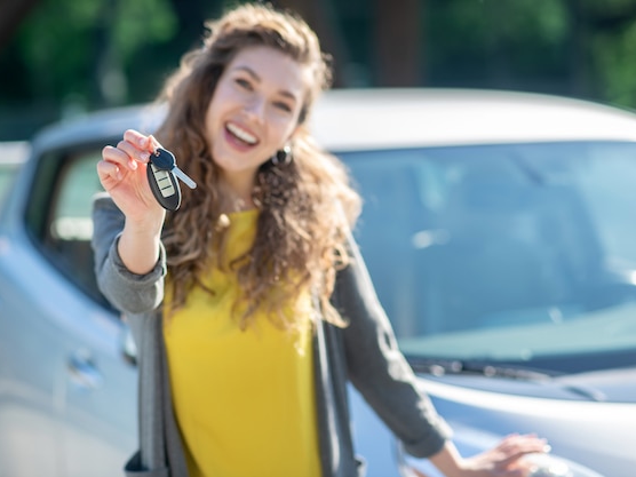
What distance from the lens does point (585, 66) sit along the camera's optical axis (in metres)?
44.2

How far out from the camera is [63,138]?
685 centimetres

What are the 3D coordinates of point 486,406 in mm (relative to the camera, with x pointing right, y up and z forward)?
(339, -338, 4061)

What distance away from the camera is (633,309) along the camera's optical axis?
538 cm

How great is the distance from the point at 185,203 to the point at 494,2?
2263 inches

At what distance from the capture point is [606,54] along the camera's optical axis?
5848 centimetres

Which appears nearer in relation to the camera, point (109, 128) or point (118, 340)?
point (118, 340)

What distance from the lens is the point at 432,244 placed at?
230 inches

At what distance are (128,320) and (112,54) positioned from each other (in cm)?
5650

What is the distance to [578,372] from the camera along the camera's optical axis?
454 cm

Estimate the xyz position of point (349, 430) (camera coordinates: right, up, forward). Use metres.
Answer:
(0.06, -0.35, 3.71)

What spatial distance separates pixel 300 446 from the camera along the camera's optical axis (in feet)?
11.8

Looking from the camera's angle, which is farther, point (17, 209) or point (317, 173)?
point (17, 209)

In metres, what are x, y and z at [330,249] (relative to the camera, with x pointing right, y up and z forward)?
(0.02, -0.02, 3.70)

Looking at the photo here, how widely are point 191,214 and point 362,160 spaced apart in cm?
190

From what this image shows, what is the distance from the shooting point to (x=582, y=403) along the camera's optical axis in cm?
407

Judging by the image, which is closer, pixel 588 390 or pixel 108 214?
pixel 108 214

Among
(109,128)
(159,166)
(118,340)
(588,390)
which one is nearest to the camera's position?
(159,166)

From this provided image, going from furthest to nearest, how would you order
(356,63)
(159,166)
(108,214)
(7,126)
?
1. (356,63)
2. (7,126)
3. (108,214)
4. (159,166)

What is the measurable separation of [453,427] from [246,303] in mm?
657

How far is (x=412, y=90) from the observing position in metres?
6.91

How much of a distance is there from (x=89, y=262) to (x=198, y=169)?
2.58 metres

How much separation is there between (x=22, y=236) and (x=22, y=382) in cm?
101
